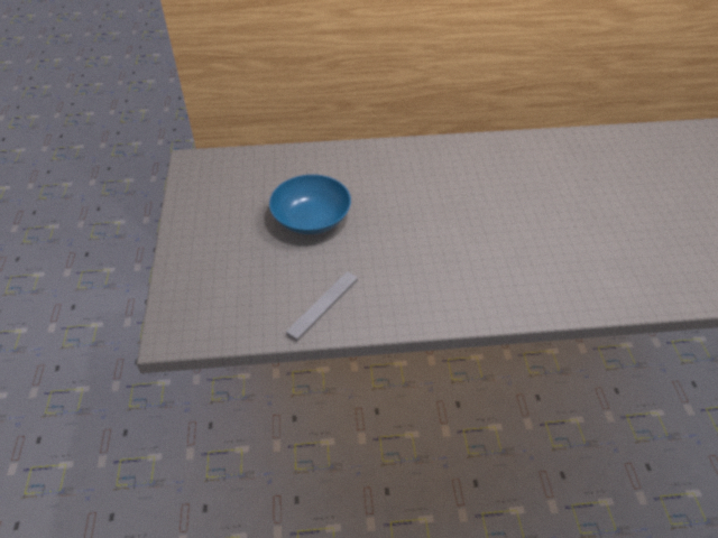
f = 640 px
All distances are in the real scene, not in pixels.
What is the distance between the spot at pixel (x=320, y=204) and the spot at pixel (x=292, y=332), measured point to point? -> 29.8 cm
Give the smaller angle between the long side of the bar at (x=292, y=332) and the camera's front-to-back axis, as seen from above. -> 37 deg
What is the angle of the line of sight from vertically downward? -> 42 deg
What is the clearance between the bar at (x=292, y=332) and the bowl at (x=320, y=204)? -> 8.7 cm
